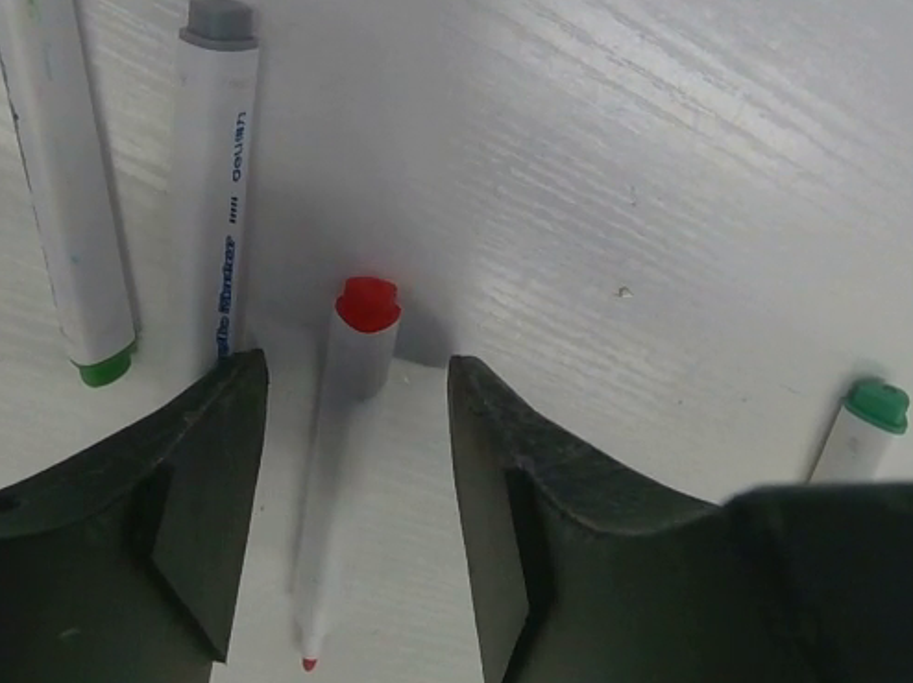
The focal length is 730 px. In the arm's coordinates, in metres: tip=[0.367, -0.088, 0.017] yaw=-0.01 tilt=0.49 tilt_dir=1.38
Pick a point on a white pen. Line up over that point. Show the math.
White pen: pixel (365, 323)
Spot straight below the gripper: (355, 367)
Offset right in the picture ~ 0.002 m
Offset up in the picture ~ 0.013 m
Picture right, in the arm's axes = (cos(yaw), sin(yaw)) = (cos(-0.01), sin(-0.01)) = (1.000, -0.010)
Picture up, in the arm's axes = (-sin(yaw), cos(yaw)) = (0.010, 1.000)
Move = offset right * picture right + offset up * picture up = 0.002 * (1.000, -0.010) + 0.013 * (0.010, 1.000) = (0.002, 0.013) m
New position = tip + move = (0.367, -0.088) + (0.002, 0.013) = (0.369, -0.075) m
Distance to move = sqrt(0.002**2 + 0.013**2) = 0.013 m
Lined up before moving (within 0.02 m)? 0.013 < 0.02, so yes
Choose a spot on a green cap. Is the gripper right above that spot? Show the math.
Green cap: pixel (873, 399)
Spot straight below the gripper: (355, 367)
Offset right in the picture ~ 0.117 m
Offset up in the picture ~ -0.013 m
Picture right, in the arm's axes = (cos(yaw), sin(yaw)) = (cos(-0.01), sin(-0.01)) = (1.000, -0.010)
Picture up, in the arm's axes = (-sin(yaw), cos(yaw)) = (0.010, 1.000)
Move = offset right * picture right + offset up * picture up = 0.117 * (1.000, -0.010) + (-0.013) * (0.010, 1.000) = (0.117, -0.014) m
New position = tip + move = (0.367, -0.088) + (0.117, -0.014) = (0.484, -0.102) m
Distance to move = sqrt(0.117**2 + (-0.014)**2) = 0.118 m
Lined up (within 0.02 m)? 0.118 >= 0.02, so no
